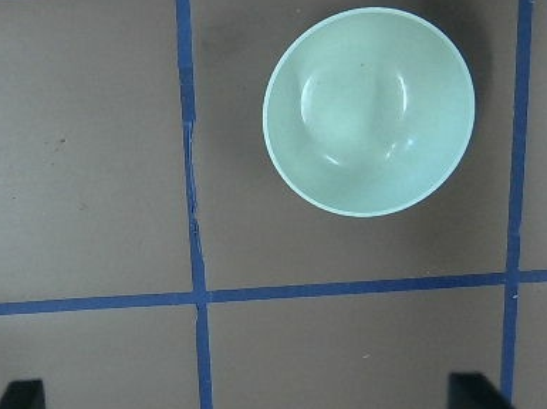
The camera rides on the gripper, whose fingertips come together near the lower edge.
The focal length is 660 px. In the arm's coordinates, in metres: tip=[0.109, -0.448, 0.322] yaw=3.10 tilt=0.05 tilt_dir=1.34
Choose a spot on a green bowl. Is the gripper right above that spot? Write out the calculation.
Green bowl: at (368, 102)
Spot straight below the gripper: (214, 160)
Gap right in the picture ≈ 0.110 m
Gap up in the picture ≈ 0.041 m
Picture right, in the arm's axes = (cos(yaw), sin(yaw)) = (cos(3.10), sin(3.10)) = (-0.999, 0.042)
Picture up, in the arm's axes = (-sin(yaw), cos(yaw)) = (-0.042, -0.999)
Move = gap right * picture right + gap up * picture up = 0.110 * (-0.999, 0.042) + 0.041 * (-0.042, -0.999) = (-0.112, -0.036) m
Target = tip + move = (0.109, -0.448) + (-0.112, -0.036) = (-0.003, -0.484) m
Length of the move = sqrt((-0.112)^2 + (-0.036)^2) = 0.118 m
Lined up (within 0.02 m)? 0.118 >= 0.02, so no
